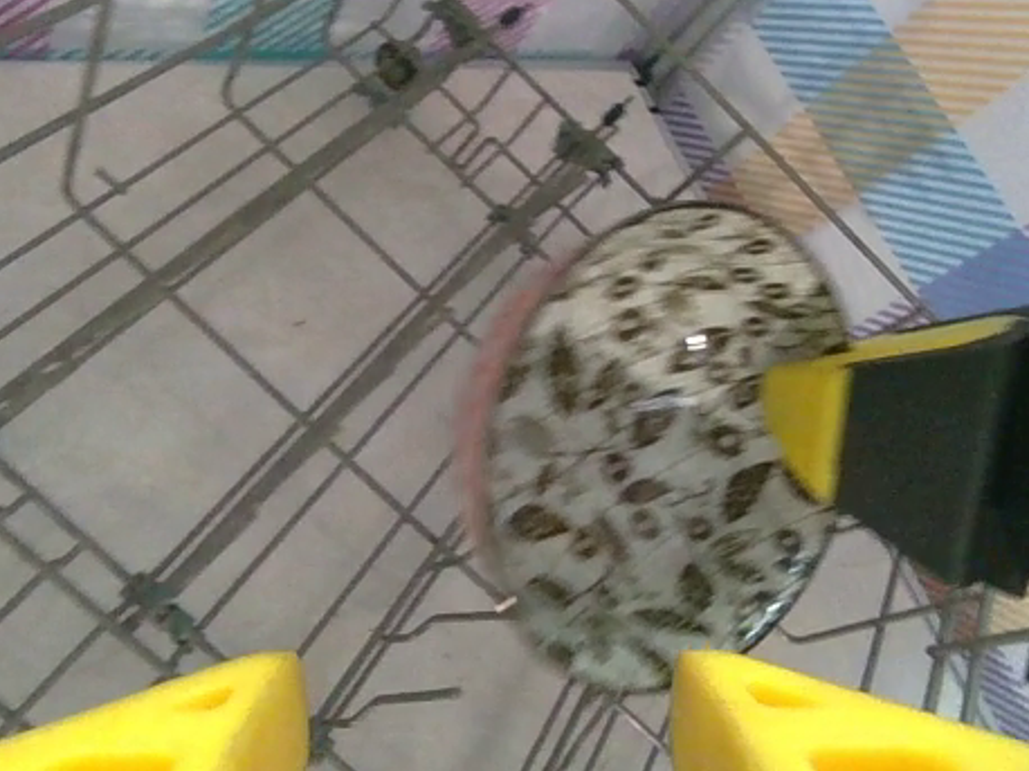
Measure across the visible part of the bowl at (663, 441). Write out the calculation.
Actual size ≈ 12.7 cm
Edge pixels: (628, 694), (666, 206)
Size in the image = sqrt((666 - 628)^2 + (694 - 206)^2) = 489 px
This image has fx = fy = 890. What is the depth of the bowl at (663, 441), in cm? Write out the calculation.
Distance from the camera = focal length * actual size / size in the image = 890 * 12.7 / 489 = 23.1 cm
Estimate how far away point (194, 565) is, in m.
0.384
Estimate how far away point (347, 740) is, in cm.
40.2
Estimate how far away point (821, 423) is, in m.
0.213
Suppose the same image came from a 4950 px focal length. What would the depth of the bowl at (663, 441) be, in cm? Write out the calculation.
Distance from the camera = focal length * actual size / size in the image = 4950 * 12.7 / 489 = 128.6 cm
